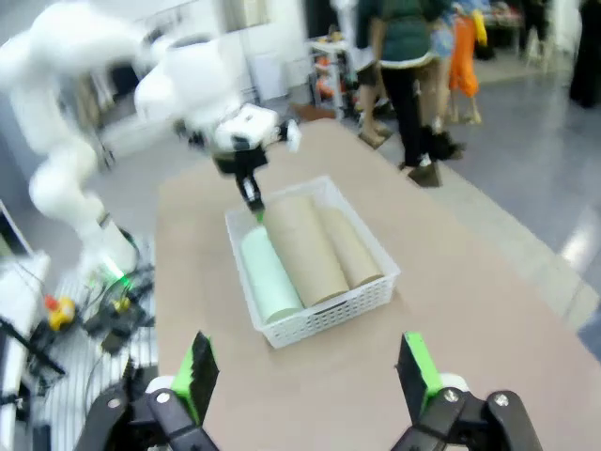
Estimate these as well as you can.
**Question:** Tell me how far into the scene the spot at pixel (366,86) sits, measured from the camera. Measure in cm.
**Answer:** 230.0 cm, roughly.

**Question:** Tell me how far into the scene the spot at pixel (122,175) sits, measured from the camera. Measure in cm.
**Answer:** 318.9 cm, roughly.

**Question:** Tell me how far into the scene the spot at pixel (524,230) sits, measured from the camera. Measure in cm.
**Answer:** 163.9 cm, roughly.

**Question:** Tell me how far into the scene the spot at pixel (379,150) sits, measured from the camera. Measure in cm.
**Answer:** 255.5 cm, roughly.

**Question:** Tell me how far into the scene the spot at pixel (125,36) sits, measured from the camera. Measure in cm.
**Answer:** 49.7 cm, roughly.

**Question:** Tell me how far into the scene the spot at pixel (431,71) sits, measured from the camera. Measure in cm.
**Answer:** 198.1 cm, roughly.

